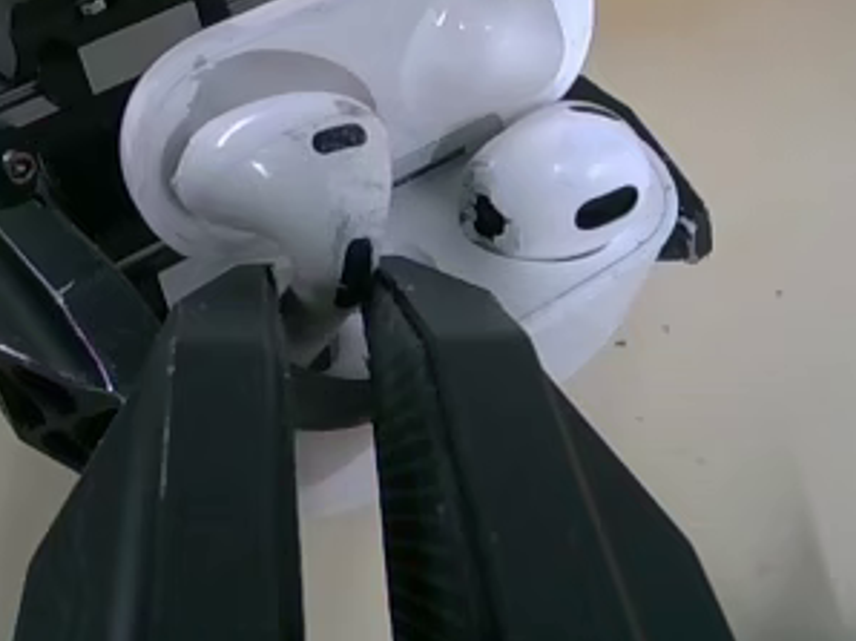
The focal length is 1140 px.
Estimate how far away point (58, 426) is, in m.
0.139
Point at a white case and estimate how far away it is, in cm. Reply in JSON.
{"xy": [438, 139], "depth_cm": 12.7}
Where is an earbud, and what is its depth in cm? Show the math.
Location: (280, 156)
Edges: (221, 112), (378, 242)
Size in the image = sqrt((378 - 221)**2 + (242 - 112)**2) = 204 px
Physical size ~ 2.0 cm
Distance from the camera = focal length * physical size / size in the image = 1140 * 2.0 / 204 = 11.2 cm
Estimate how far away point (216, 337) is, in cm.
7.8
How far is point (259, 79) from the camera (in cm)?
11.6
